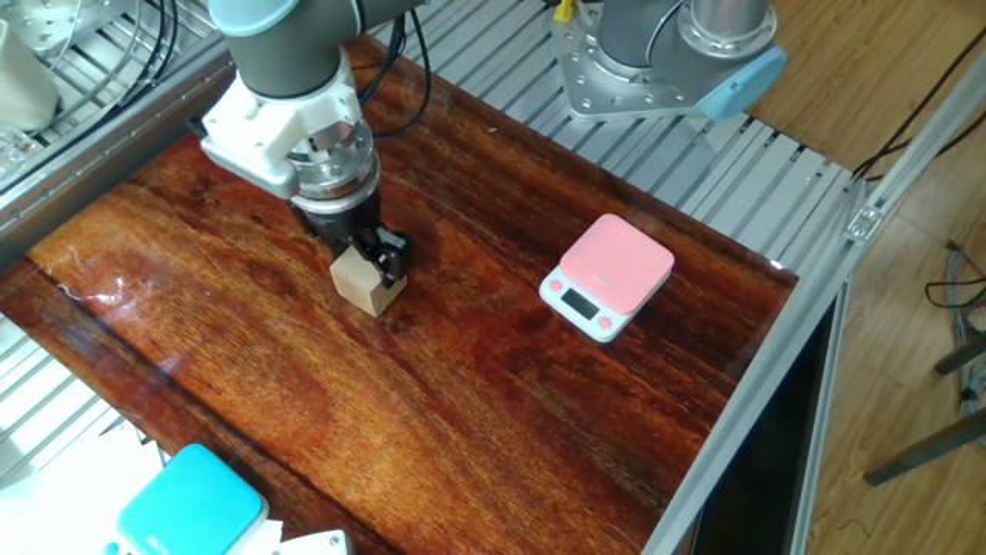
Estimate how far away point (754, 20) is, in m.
0.785
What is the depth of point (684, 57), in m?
0.866
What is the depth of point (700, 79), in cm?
87.1
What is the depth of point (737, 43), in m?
0.815
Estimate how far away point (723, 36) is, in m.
0.808
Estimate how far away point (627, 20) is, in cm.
93.1
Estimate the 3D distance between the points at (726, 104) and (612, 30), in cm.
20.0
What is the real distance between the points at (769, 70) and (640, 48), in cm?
16.8
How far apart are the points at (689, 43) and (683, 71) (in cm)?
4.7
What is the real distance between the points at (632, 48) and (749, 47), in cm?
17.8
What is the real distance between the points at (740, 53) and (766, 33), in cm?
3.7
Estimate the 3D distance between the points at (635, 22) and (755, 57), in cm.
16.9
